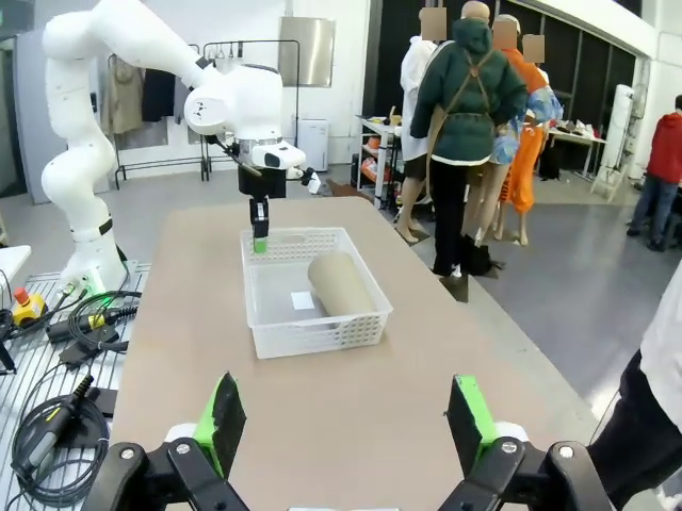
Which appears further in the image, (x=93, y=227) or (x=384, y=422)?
(x=93, y=227)

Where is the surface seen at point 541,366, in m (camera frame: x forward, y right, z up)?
(1.684, 0.963, -0.490)

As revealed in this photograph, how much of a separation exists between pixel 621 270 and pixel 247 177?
3.034m

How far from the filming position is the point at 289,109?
369.0 cm

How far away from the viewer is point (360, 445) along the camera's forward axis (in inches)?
17.10

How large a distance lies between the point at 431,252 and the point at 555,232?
4.353 ft

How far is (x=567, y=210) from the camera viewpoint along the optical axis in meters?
3.533

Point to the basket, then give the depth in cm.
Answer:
(320, 331), 54.1 cm

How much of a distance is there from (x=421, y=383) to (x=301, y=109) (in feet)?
12.181

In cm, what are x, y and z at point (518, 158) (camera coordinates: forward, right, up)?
(242.2, 119.8, 75.3)

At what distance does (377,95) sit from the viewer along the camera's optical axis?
3740 mm

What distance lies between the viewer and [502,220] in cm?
275.9

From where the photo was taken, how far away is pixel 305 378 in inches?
20.71

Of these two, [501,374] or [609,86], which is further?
[609,86]

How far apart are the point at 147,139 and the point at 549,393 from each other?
4.014 meters

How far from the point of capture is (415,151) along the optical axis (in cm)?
223.5

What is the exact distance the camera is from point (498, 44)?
1712mm

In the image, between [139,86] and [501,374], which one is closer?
[501,374]
